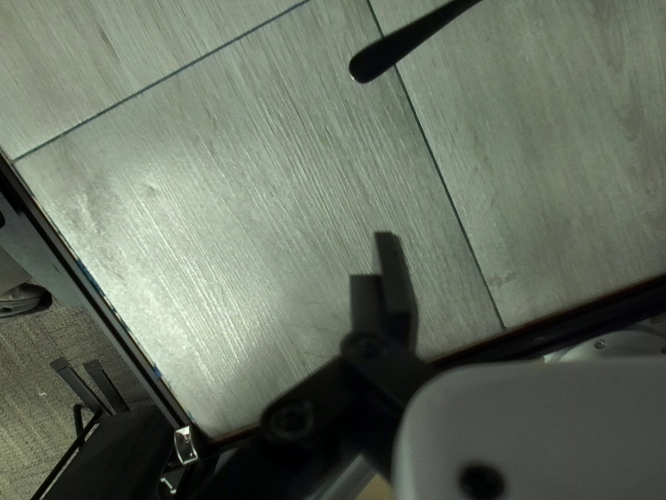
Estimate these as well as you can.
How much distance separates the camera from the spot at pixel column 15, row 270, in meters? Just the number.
0.772

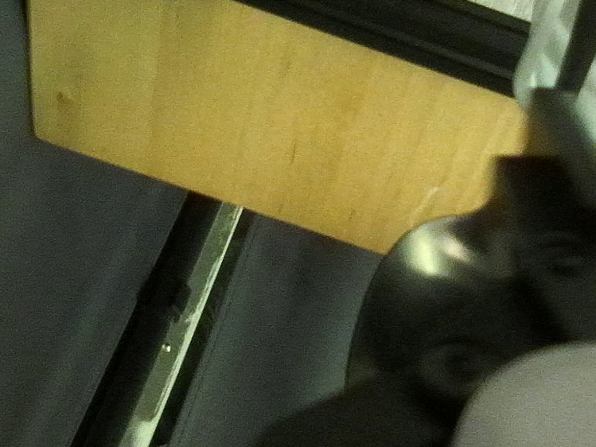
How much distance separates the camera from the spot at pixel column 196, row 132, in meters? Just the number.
0.372

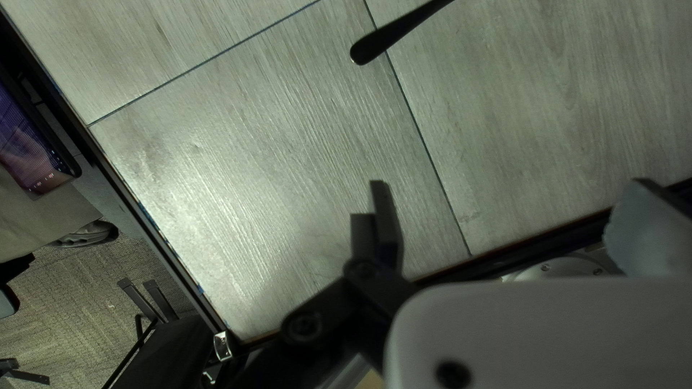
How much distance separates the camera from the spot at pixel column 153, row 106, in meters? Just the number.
0.389

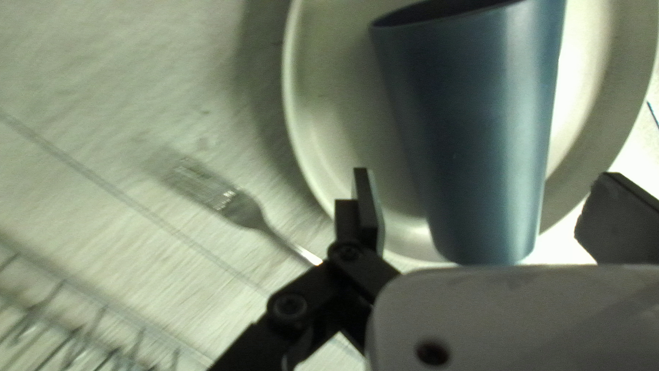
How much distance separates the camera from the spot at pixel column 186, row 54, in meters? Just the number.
0.176

